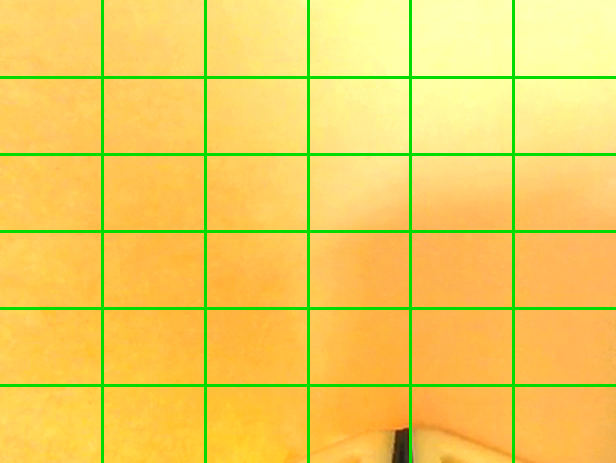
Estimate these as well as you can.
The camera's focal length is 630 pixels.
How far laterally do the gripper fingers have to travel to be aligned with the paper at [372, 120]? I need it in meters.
Left 0.004 meters
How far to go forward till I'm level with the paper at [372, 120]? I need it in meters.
0.010 meters
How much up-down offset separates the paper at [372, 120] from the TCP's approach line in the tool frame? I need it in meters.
Up 0.049 meters
